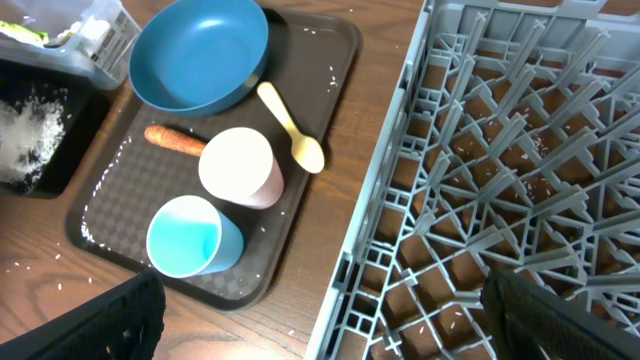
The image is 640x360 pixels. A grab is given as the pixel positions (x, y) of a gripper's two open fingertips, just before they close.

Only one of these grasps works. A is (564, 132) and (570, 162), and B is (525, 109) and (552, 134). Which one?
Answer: A

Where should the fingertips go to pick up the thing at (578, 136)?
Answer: [[553, 136], [584, 162]]

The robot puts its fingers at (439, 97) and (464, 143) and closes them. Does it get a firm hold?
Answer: Yes

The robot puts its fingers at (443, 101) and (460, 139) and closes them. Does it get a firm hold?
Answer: Yes

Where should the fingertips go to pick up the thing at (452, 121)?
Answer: [[436, 116], [467, 128]]

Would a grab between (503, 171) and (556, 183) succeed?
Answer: No

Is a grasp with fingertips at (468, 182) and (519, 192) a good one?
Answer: Yes

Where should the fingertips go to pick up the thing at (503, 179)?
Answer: [[476, 178], [509, 201]]

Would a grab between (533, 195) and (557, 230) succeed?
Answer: No

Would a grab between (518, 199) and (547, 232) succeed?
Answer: No

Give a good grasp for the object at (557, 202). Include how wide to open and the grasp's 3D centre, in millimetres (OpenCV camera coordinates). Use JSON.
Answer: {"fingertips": [[545, 186], [573, 219]], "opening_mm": 35, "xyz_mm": [217, 22, 288]}

